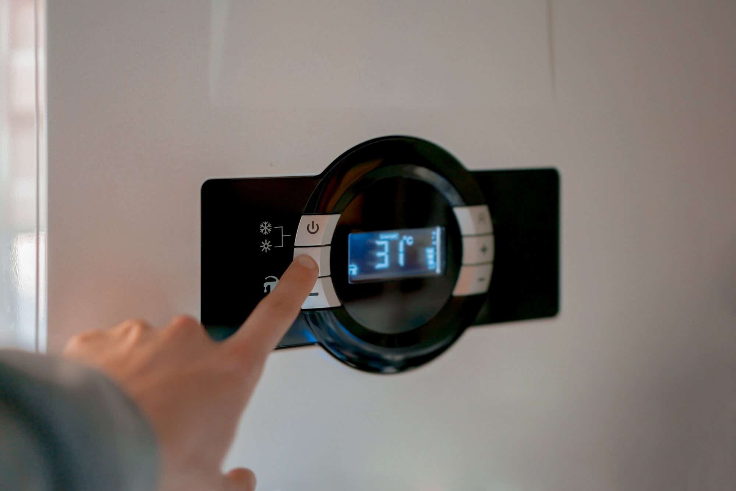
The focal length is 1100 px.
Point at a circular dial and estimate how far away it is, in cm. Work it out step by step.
Location: (397, 254)
Opposite edges: (388, 371), (404, 137)
Size in the image = √((404 − 388)² + (371 − 137)²) = 235 px
Actual size ≈ 14.5 cm
Depth = focal length × actual size / size in the image = 1100 × 14.5 / 235 = 67.9 cm
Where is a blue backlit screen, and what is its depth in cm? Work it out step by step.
Location: (395, 254)
Opposite edges: (347, 259), (443, 248)
Size in the image = √((443 − 347)² + (259 − 248)²) = 97 px
Actual size ≈ 6.0 cm
Depth = focal length × actual size / size in the image = 1100 × 6.0 / 97 = 68.0 cm
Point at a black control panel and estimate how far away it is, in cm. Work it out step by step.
Location: (384, 251)
Opposite edges: (201, 257), (558, 245)
Size in the image = √((558 − 201)² + (257 − 245)²) = 357 px
Actual size ≈ 22.0 cm
Depth = focal length × actual size / size in the image = 1100 × 22.0 / 357 = 67.8 cm
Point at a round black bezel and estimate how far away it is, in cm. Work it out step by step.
Location: (338, 198)
Opposite edges: (386, 371), (399, 137)
Size in the image = √((399 − 386)² + (371 − 137)²) = 234 px
Actual size ≈ 14.4 cm
Depth = focal length × actual size / size in the image = 1100 × 14.4 / 234 = 67.7 cm
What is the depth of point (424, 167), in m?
0.684
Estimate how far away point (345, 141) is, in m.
0.657
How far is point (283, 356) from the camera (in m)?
0.655
